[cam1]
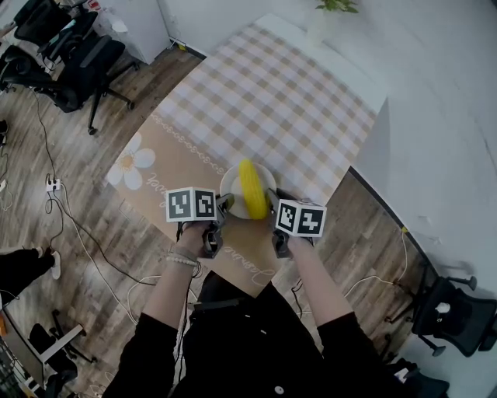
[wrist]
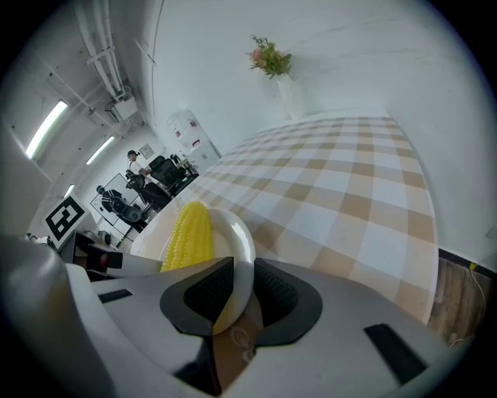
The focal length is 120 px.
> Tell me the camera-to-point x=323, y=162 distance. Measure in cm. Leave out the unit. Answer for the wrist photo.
15.9
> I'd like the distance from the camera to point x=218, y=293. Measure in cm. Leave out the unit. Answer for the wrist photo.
7.6
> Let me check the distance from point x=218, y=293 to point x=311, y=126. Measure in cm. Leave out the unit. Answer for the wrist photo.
43.1
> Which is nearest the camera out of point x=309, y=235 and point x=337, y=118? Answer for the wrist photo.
point x=309, y=235
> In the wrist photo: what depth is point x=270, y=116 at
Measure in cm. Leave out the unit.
55.9
